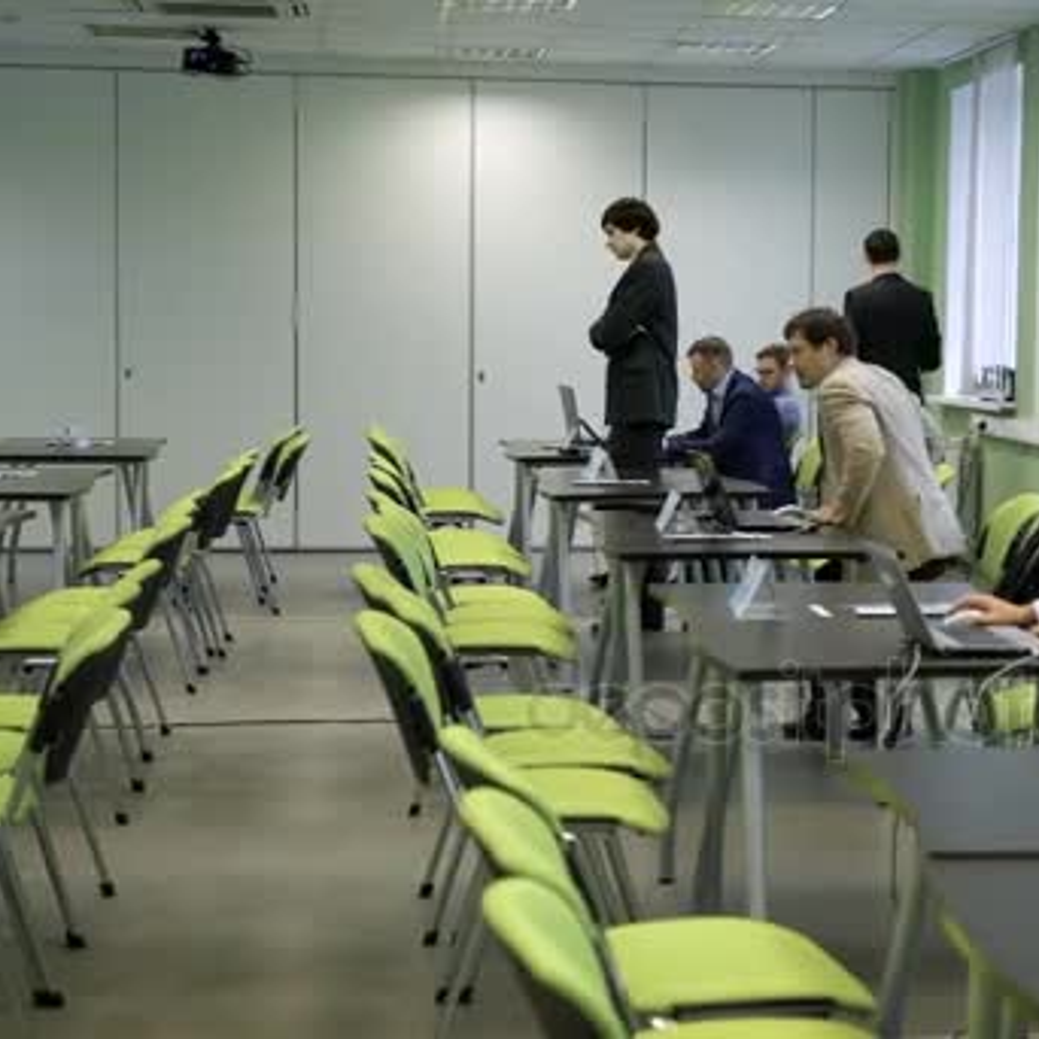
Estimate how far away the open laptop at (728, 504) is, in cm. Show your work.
Edge pixels: (690, 461), (820, 529)
Actual size ≈ 45.3 cm
Apparent size = √((820 - 690)² + (529 - 461)²) = 147 px
Focal length ≈ 2280 px
Depth = focal length · actual size / apparent size = 2280 · 45.3 / 147 = 702.6 cm
